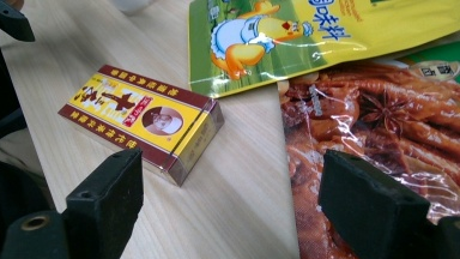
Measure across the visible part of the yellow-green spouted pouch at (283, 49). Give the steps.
True size ~ 15.7 cm
Edge pixels: (188, 49), (410, 49)
Apparent size = 410 - 188 = 222 px
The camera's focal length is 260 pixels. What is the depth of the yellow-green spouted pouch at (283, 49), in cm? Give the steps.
Distance from the camera = focal length * true size / apparent size = 260 * 15.7 / 222 = 18.4 cm
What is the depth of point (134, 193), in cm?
8.9
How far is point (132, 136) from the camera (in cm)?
17.2
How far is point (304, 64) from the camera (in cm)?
18.0
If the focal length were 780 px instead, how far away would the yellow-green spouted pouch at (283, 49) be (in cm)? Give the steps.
Distance from the camera = focal length * true size / apparent size = 780 * 15.7 / 222 = 55.2 cm
